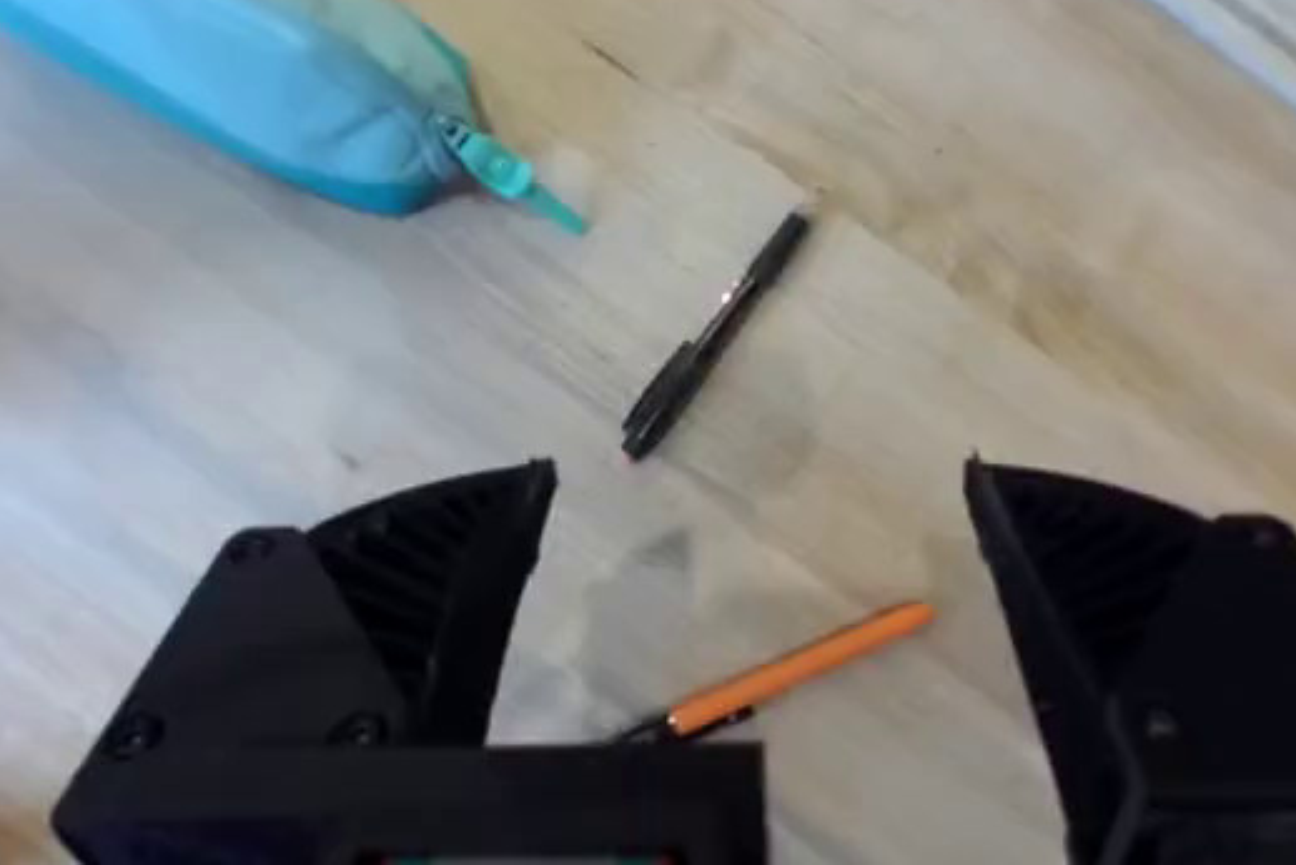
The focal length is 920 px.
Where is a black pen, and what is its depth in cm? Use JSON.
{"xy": [720, 337], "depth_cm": 39.2}
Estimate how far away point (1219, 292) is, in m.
0.413
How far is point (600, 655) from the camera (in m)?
0.374
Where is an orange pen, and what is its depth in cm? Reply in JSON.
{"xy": [793, 673], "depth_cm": 37.0}
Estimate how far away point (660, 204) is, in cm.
40.7
